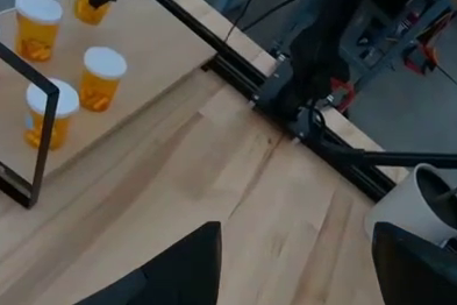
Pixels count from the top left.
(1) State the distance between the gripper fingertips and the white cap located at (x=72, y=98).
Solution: Close to 34.2 cm.
